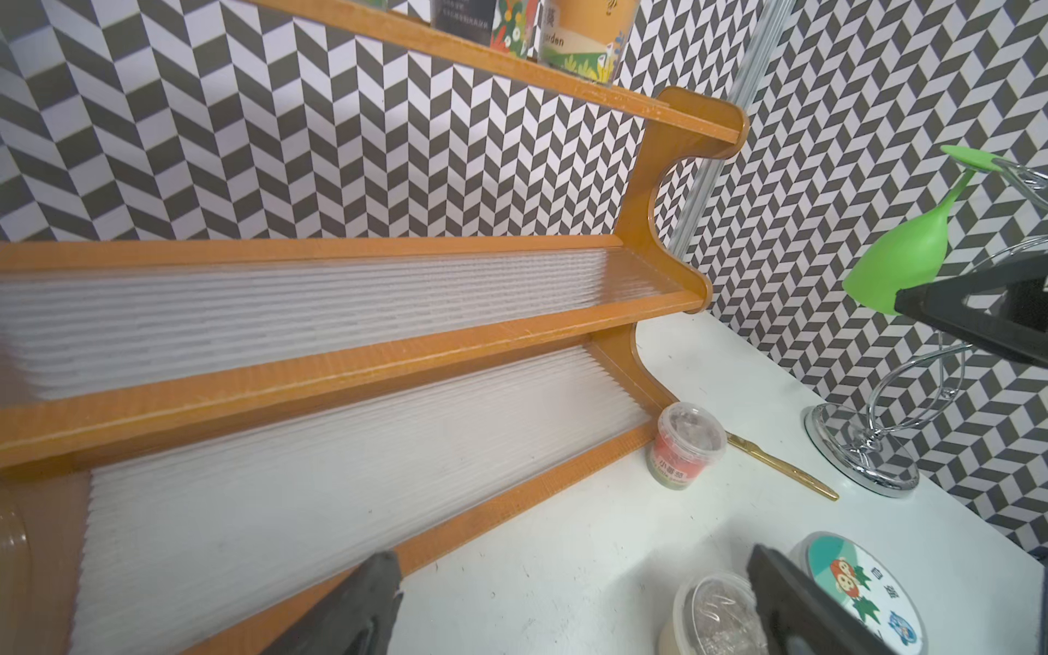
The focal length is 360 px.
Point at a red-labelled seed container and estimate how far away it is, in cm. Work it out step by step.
Pixel: (686, 446)
Opposite edges: (650, 470), (712, 415)
Apparent span = sqrt((712 - 650)^2 + (470 - 415)^2) = 83 px
Real span: about 8.5 cm
Distance from the camera = focal length * real span / apparent span = 360 * 8.5 / 83 = 36.9 cm
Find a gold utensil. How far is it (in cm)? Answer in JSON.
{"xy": [781, 465], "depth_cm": 45.4}
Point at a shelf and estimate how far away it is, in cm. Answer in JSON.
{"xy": [364, 369], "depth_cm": 19.6}
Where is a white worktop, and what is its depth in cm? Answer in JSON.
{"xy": [732, 369], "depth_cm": 61.0}
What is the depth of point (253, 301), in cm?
22.2
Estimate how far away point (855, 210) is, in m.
0.571
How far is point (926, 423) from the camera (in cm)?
54.8
